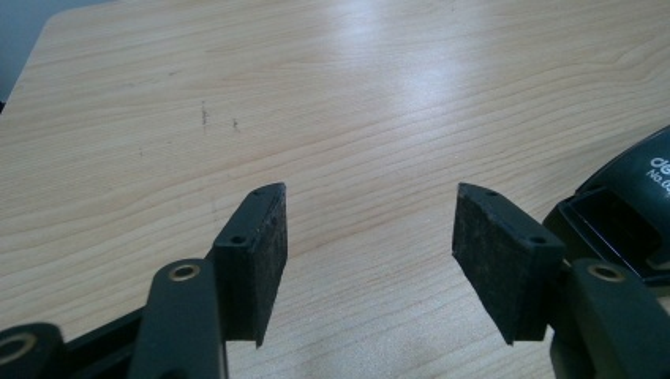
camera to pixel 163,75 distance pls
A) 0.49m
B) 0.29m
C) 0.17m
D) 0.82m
B

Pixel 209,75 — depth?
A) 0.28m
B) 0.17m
A

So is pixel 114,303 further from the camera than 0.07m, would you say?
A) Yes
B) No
A

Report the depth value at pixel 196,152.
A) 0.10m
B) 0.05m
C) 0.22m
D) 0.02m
C

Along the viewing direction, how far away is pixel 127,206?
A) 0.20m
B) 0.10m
A

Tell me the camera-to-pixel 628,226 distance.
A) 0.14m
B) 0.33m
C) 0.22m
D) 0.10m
A

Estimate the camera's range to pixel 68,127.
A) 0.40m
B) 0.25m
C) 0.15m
B

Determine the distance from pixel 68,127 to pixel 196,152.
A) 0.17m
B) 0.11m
B

